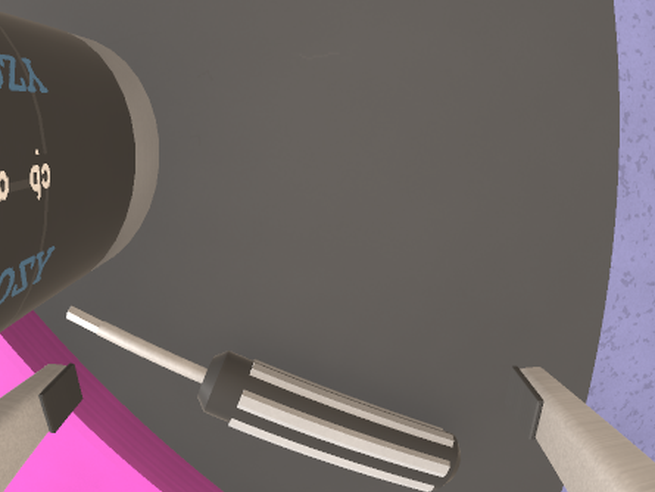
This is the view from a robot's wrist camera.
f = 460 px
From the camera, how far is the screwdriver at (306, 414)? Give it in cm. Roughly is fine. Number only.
11
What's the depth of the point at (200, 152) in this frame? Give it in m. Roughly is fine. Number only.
0.11
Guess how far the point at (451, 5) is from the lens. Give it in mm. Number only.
99
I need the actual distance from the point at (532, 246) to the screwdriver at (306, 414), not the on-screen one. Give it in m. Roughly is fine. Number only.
0.07
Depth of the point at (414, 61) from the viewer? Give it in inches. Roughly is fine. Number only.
4
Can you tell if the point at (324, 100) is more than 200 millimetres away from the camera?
no
